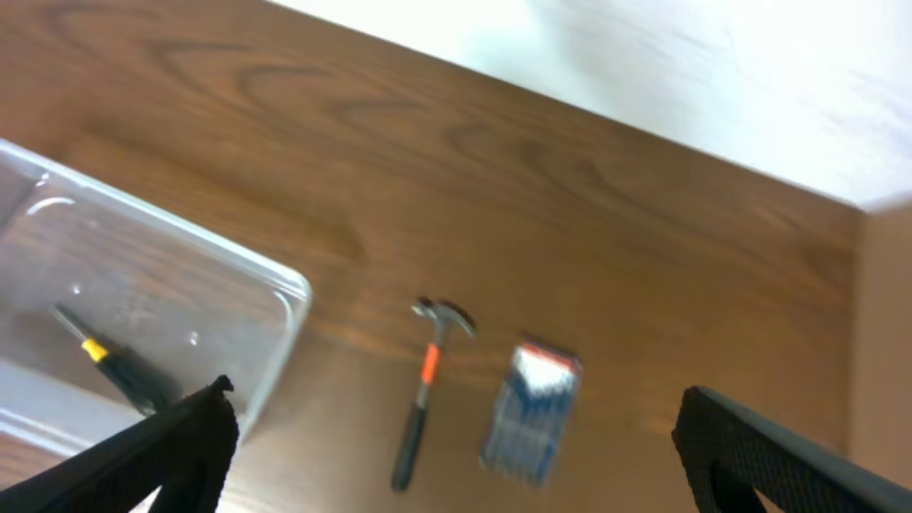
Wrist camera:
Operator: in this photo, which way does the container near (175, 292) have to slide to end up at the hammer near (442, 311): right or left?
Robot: Right.
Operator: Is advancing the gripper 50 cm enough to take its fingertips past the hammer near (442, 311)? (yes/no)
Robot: Yes.
